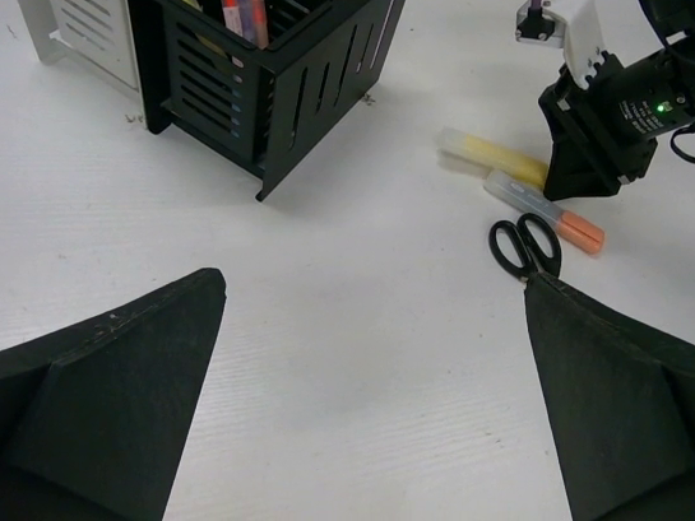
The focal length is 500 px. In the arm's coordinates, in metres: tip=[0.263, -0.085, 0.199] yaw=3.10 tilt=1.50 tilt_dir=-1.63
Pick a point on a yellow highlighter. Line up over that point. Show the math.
Yellow highlighter: at (527, 170)
Where the gripper would land: (294, 426)
Error right in the picture ≈ 0.183 m
Error up in the picture ≈ 0.231 m
Picture right, in the arm's axes = (cos(yaw), sin(yaw)) = (cos(3.10), sin(3.10)) = (-0.999, 0.042)
Picture up, in the arm's axes = (-sin(yaw), cos(yaw)) = (-0.042, -0.999)
Move = error right · picture right + error up · picture up = 0.183 · (-0.999, 0.042) + 0.231 · (-0.042, -0.999) = (-0.193, -0.223) m
Goal = tip + move = (0.263, -0.085) + (-0.193, -0.223) = (0.070, -0.308) m
Distance to move = √((-0.193)² + (-0.223)²) = 0.295 m
Lined up to begin with (within 0.02 m)? 0.295 ≥ 0.02, so no
